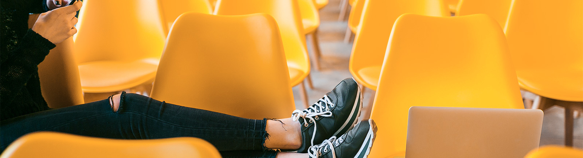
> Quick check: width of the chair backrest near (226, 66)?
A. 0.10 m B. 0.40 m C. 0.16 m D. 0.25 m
B
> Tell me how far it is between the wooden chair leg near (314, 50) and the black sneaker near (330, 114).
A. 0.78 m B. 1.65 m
B
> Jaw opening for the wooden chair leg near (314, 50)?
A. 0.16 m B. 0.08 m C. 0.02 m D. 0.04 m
D
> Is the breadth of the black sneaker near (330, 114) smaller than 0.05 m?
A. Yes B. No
B
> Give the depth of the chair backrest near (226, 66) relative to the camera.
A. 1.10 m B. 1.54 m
B
